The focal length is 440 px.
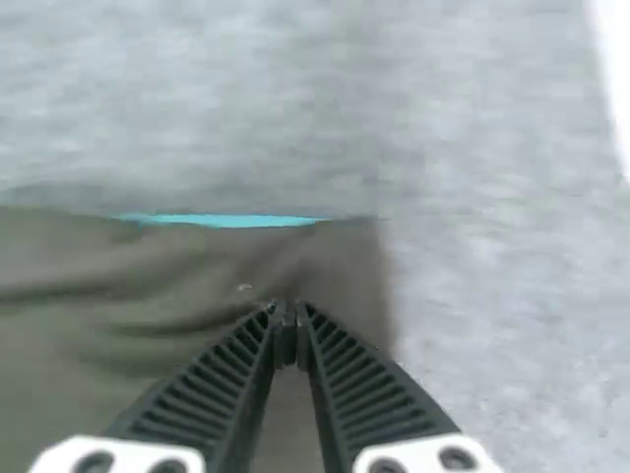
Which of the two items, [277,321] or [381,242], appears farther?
[381,242]

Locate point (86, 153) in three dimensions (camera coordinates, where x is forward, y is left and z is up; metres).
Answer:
(0.169, 0.091, 0.032)

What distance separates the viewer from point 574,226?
24.9 cm

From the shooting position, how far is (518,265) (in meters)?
0.233

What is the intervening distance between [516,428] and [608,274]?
0.341ft

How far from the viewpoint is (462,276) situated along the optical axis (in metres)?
0.221

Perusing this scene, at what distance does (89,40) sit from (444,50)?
0.163 meters

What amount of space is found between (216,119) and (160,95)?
23mm

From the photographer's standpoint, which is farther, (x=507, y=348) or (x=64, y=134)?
(x=507, y=348)

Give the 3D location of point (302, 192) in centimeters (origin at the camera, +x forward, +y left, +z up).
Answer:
(19.7, 1.0, 2.0)

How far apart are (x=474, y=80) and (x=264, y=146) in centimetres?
12.0

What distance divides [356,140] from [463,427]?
14.6 cm

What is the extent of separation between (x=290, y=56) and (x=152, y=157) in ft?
0.249

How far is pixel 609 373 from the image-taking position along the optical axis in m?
0.249

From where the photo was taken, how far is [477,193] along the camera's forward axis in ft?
0.750

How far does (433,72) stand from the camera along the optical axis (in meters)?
0.225

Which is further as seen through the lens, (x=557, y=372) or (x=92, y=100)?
(x=557, y=372)

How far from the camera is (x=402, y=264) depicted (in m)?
0.211

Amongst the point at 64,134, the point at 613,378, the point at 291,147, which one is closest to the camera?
the point at 64,134

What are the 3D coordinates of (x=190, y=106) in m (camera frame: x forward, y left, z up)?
(0.183, 0.055, 0.054)

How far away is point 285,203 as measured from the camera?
0.194 metres

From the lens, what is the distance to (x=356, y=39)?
0.211 metres

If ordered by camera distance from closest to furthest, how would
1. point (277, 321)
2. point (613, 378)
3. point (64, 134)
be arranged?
point (277, 321)
point (64, 134)
point (613, 378)
